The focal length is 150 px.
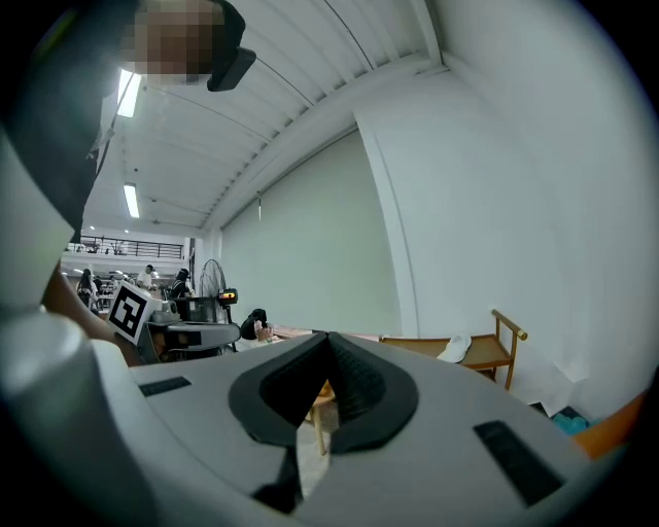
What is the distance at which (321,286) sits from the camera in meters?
1.382

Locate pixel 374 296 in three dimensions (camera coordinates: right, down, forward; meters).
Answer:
(0.330, 0.282, 1.123)

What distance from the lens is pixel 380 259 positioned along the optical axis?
110.9cm

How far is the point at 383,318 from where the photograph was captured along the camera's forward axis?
3.539ft

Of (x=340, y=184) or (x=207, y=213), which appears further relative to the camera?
(x=207, y=213)

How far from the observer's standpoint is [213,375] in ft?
0.137

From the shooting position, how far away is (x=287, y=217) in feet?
5.460

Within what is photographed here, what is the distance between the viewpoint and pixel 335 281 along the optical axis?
4.294 feet

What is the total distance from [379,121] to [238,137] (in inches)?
61.68

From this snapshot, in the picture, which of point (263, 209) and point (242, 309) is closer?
point (263, 209)

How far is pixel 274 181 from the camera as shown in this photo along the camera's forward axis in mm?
1851

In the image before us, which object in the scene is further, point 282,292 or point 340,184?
point 282,292

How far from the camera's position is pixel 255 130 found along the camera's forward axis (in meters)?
1.363

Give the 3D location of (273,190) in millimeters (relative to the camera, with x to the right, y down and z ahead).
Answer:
(-730, -882, 1848)

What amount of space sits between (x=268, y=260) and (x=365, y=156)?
1.543 metres

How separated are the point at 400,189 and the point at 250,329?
2.176 meters

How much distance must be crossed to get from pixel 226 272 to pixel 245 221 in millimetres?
1144
